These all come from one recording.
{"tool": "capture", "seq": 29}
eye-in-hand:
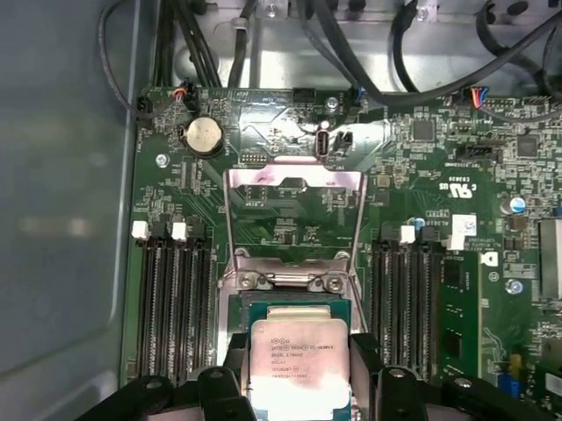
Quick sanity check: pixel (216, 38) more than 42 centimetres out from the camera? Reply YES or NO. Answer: NO
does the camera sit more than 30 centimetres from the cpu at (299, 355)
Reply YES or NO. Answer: NO
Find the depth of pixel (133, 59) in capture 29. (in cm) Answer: Pixel (133, 59) in capture 29 has a depth from the camera of 19.4 centimetres.
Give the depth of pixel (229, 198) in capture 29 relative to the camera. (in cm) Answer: From the lens, pixel (229, 198) in capture 29 is about 18.7 centimetres away.
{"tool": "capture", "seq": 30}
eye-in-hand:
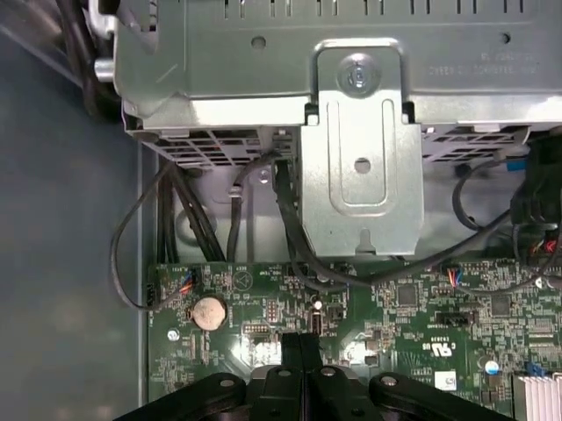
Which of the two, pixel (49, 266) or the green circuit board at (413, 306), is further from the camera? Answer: In terms of distance to the camera, between pixel (49, 266) and the green circuit board at (413, 306) the larger belongs to the green circuit board at (413, 306).
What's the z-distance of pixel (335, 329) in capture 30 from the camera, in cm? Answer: The estimated depth of pixel (335, 329) in capture 30 from the camera is 21.6 centimetres.
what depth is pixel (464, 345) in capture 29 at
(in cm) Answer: Relative to the camera, pixel (464, 345) in capture 29 sits at a depth of 16.0 centimetres.
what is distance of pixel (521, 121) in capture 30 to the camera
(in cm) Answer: Seen from the camera, pixel (521, 121) in capture 30 lies at a depth of 14.2 centimetres.
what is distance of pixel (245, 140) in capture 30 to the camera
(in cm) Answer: Pixel (245, 140) in capture 30 appears at a camera distance of 16.5 centimetres.
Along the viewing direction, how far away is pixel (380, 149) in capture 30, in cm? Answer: Pixel (380, 149) in capture 30 lies at roughly 13.9 centimetres from the camera.
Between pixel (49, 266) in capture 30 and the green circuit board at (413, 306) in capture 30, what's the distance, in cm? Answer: Straight-line distance, pixel (49, 266) in capture 30 to the green circuit board at (413, 306) in capture 30: 19.5 centimetres.
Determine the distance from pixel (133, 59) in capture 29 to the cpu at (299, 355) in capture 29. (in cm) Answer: The real-world distance between pixel (133, 59) in capture 29 and the cpu at (299, 355) in capture 29 is approximately 17.9 centimetres.
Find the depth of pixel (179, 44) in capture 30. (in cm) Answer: The depth of pixel (179, 44) in capture 30 is 13.8 centimetres.
